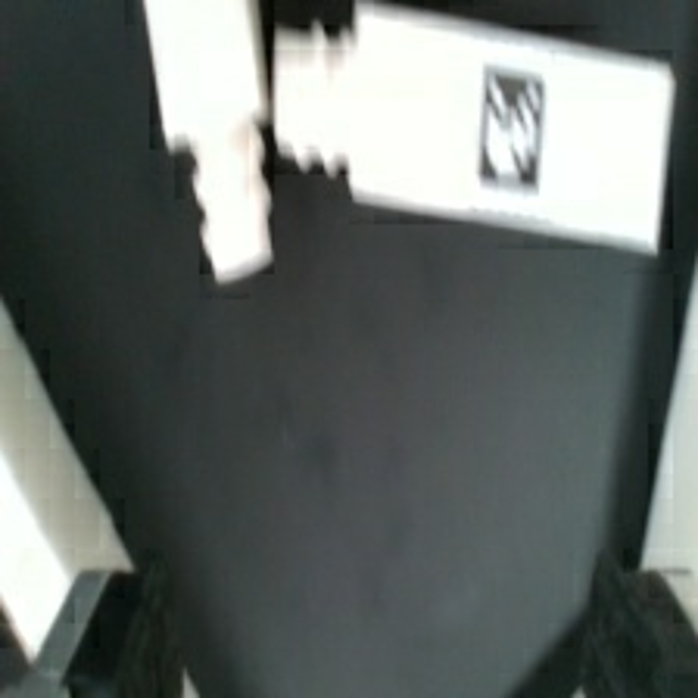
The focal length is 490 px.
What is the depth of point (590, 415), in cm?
20.3
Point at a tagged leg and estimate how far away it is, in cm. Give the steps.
Pixel: (493, 132)
Edge pixels: (275, 88), (666, 154)
Size in pixels = sqrt((666 - 275)^2 + (154 - 88)^2) = 397 px
Real size ≈ 13.6 cm
Distance from the camera = focal length * real size / size in pixels = 490 * 13.6 / 397 = 16.8 cm
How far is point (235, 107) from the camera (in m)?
0.17
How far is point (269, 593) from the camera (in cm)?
20.5
